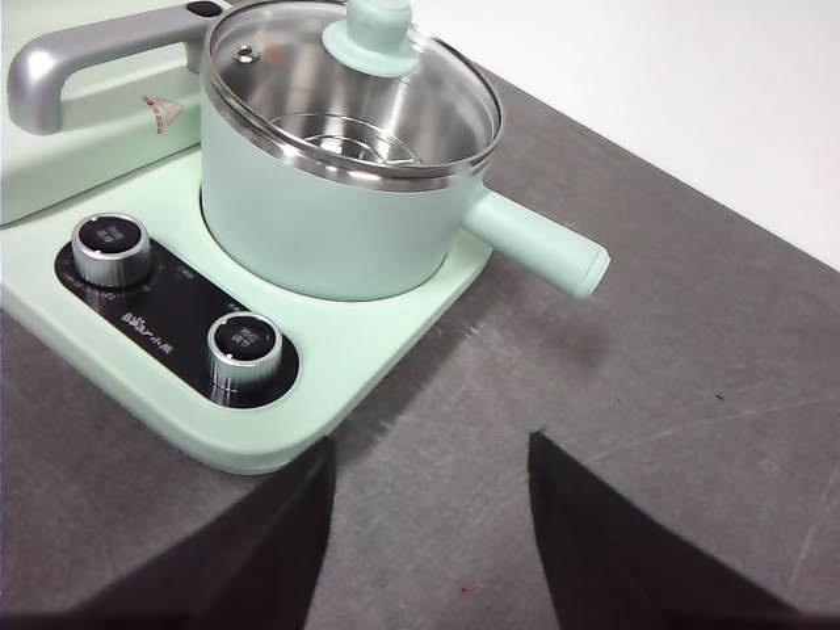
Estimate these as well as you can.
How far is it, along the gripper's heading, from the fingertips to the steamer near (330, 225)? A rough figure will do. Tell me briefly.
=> 18 cm in the pointing direction.
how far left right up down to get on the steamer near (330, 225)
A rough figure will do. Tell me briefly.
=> Move the gripper 5 cm left and 1 cm up.
